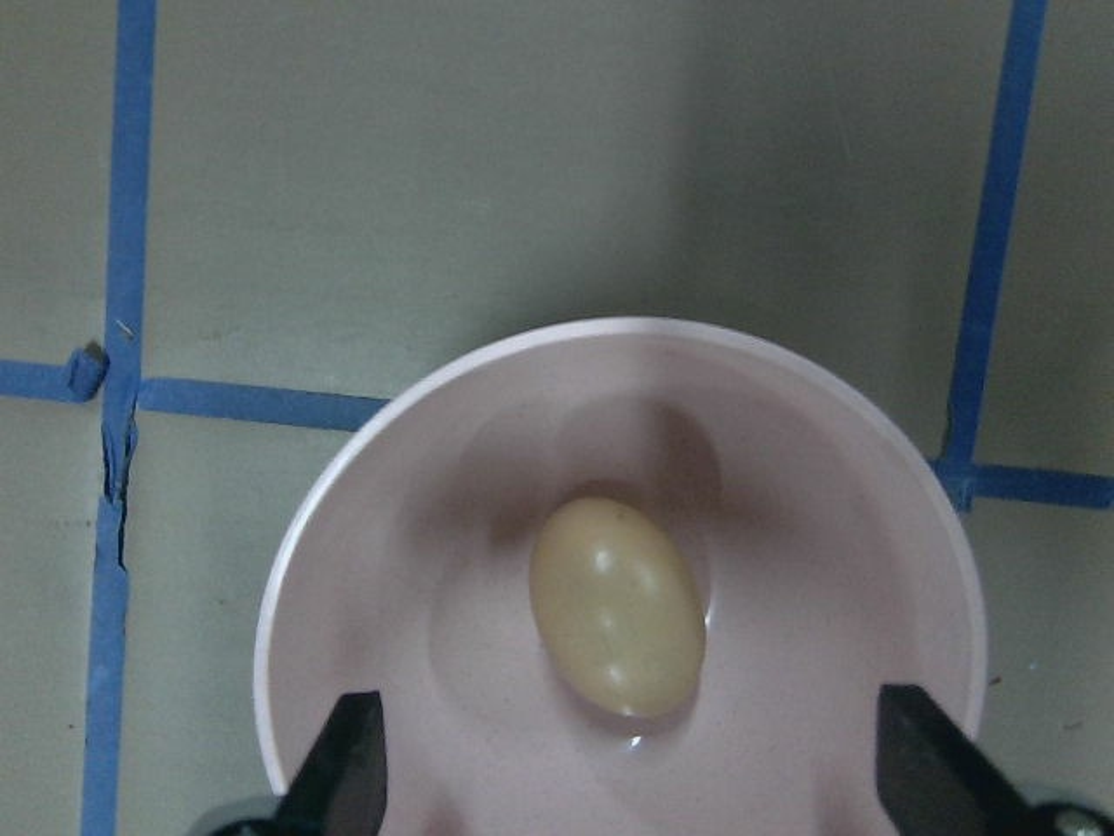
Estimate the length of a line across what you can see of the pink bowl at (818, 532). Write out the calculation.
Physical size ≈ 14.3 cm
Edges: (270, 577), (975, 577)
Size in pixels = 975 − 270 = 705 px
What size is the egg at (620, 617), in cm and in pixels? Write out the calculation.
Physical size ≈ 5.7 cm
Edges: (577, 498), (655, 714)
Size in pixels = √((655 − 577)² + (714 − 498)²) = 230 px
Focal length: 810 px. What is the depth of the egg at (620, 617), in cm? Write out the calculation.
Depth = focal length × physical size / size in pixels = 810 × 5.7 / 230 = 20.1 cm
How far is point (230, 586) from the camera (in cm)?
23.1
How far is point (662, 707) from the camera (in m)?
0.200
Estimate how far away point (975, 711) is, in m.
0.166
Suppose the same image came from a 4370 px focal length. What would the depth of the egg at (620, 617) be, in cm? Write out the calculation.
Depth = focal length × physical size / size in pixels = 4370 × 5.7 / 230 = 108.3 cm
